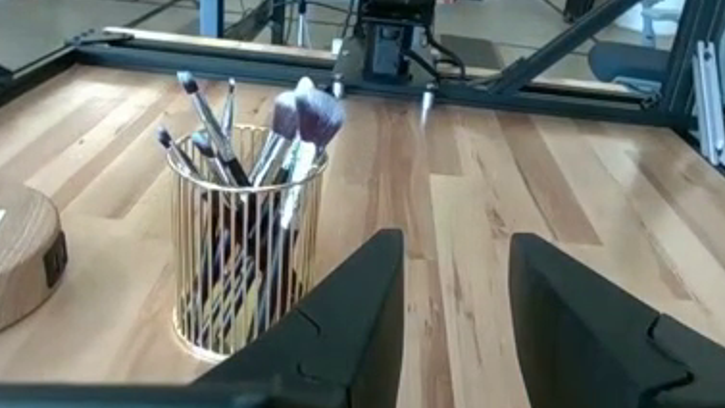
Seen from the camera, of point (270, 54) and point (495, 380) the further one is point (270, 54).
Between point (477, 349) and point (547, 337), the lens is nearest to point (547, 337).
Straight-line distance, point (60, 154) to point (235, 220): 300 mm.
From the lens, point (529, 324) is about 93 mm away.
